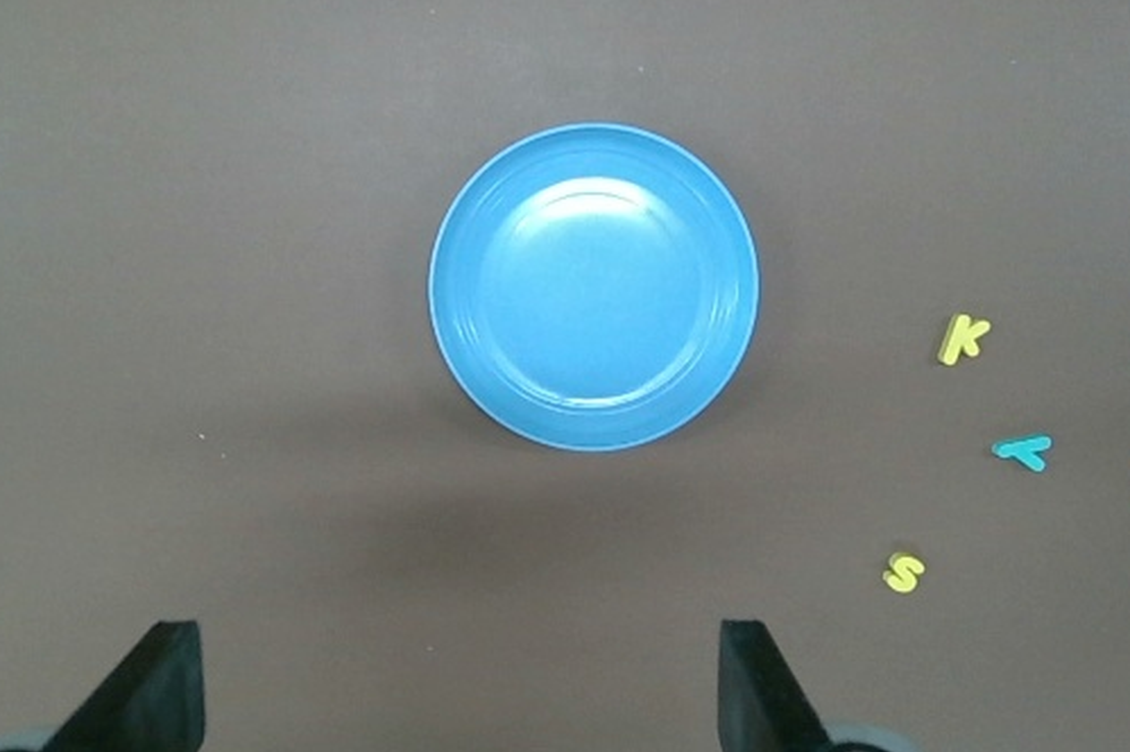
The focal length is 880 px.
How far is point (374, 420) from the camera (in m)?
0.558
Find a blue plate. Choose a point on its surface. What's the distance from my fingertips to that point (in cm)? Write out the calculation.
Where the fingertips would meet: at (463, 640), depth ≈ 16.4 cm
Blue plate: at (594, 266), depth ≈ 54.6 cm
Forward = object depth - fingertip depth = 54.6 - 16.4 = 38.2 cm
Right of the fingertips ≈ 5.7 cm
Down from the fingertips ≈ -8.9 cm
Total distance = sqrt(forward^2 + right^2 + down^2) = sqrt(38.2^2 + 5.7^2 + (-8.9)^2) = 39.6 cm
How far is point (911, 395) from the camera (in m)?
0.561
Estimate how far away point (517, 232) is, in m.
0.542
